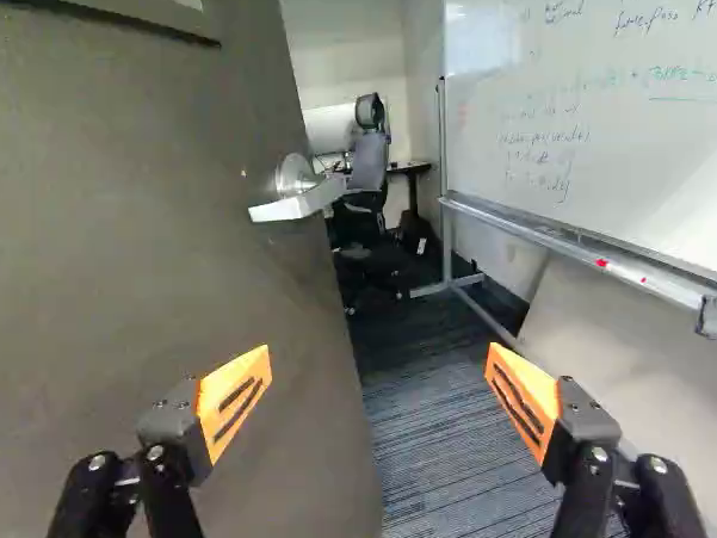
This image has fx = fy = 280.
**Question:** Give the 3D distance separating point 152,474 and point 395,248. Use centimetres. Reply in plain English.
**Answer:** Estimated: 273.0 centimetres.

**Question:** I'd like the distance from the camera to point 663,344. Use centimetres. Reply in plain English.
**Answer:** The camera is 72.7 centimetres from point 663,344.

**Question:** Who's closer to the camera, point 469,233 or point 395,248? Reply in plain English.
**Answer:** Point 469,233 is the nearer one.

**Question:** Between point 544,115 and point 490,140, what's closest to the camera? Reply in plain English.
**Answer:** Closer: point 544,115

